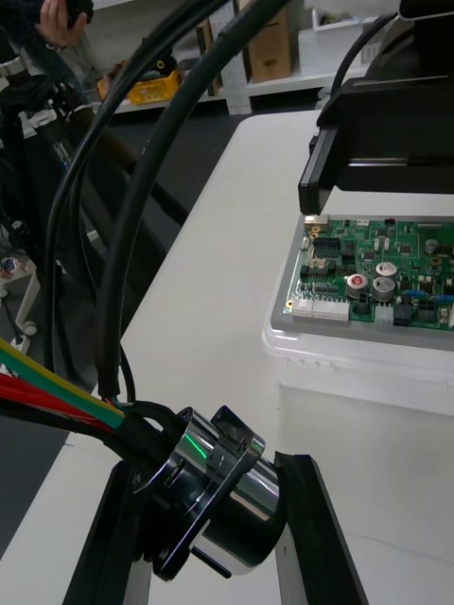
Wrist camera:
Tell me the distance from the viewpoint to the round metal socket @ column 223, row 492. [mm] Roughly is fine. About 83 mm
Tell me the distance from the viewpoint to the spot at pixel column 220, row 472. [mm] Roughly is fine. About 84 mm
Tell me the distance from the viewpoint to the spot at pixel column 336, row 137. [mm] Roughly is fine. About 221 mm
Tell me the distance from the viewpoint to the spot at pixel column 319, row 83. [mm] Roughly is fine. About 2241 mm
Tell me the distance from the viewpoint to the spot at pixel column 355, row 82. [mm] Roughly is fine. About 215 mm
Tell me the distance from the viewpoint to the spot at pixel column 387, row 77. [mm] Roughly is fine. About 212 mm
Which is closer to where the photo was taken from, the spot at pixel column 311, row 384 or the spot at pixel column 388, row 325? The spot at pixel column 388, row 325
